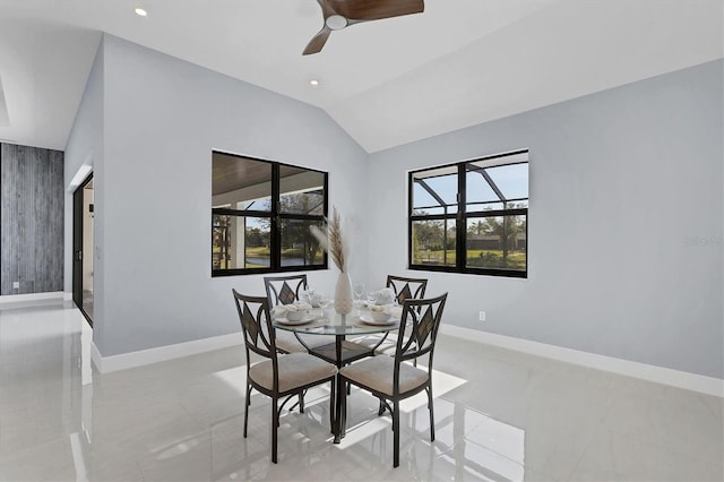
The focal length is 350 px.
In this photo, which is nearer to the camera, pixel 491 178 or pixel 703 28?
pixel 703 28

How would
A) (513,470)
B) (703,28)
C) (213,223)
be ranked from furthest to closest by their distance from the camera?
(213,223) → (703,28) → (513,470)

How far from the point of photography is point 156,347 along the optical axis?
3.64 m

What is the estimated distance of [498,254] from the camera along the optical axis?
14.5 feet

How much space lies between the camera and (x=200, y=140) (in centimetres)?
398

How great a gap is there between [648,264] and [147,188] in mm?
4947

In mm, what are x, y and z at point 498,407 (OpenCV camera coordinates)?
(1052, 1288, 2707)

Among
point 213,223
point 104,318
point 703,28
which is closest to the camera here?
point 703,28

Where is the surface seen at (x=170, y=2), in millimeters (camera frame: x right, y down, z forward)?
(-1585, -1969, 2900)

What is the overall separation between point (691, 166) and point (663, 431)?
222cm

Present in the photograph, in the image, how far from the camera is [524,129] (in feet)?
13.3

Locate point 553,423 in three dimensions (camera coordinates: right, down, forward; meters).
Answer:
(1.35, 1.28, 2.47)

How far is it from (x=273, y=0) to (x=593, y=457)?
395 centimetres

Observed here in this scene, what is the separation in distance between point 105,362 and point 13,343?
2.03 meters

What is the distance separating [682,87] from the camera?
310cm

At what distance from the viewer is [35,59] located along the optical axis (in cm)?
386

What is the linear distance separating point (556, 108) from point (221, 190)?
12.9ft

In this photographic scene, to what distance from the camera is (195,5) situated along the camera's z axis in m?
2.92

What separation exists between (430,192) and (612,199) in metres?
2.29

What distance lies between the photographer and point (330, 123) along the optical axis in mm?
5277

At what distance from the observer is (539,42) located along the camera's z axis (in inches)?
127

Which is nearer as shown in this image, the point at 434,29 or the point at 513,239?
the point at 434,29

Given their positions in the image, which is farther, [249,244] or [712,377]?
[249,244]
